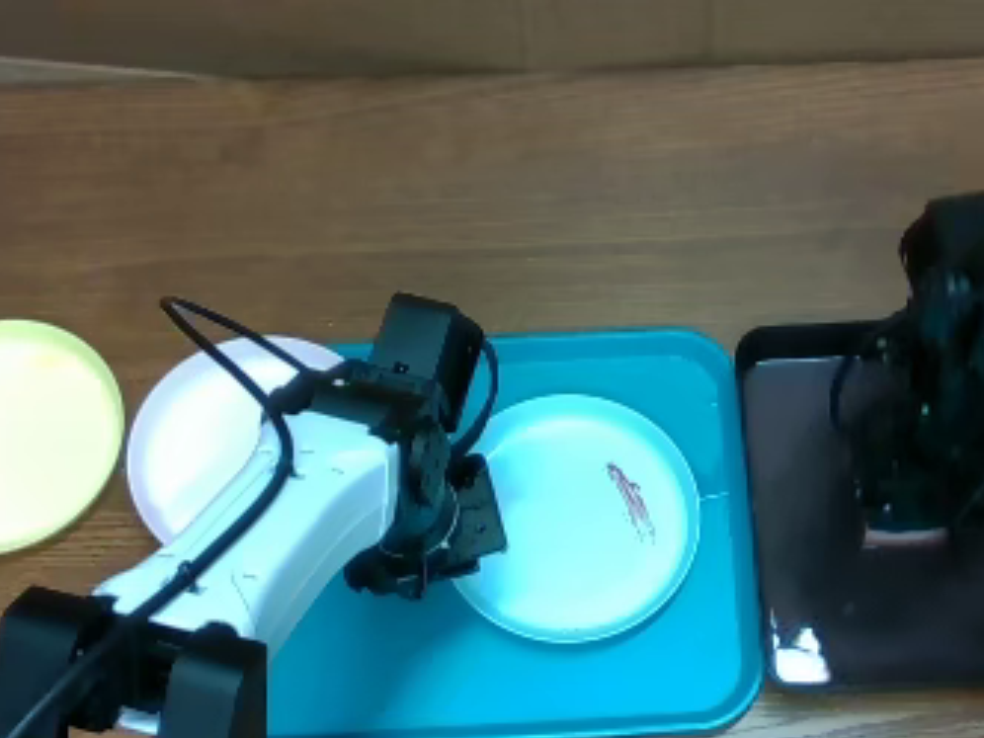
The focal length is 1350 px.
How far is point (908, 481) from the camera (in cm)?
83.1
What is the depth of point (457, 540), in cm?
82.5
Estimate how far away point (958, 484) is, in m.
0.831
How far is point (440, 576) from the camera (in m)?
0.834
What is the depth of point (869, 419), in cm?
85.1
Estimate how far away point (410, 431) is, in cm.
64.6
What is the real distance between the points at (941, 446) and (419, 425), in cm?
32.8
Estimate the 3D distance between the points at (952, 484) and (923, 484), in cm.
1.8
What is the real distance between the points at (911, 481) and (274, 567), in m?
0.444
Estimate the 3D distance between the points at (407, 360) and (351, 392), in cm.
7.4
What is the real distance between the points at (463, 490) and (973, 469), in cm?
30.9
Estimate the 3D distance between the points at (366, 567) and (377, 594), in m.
0.020
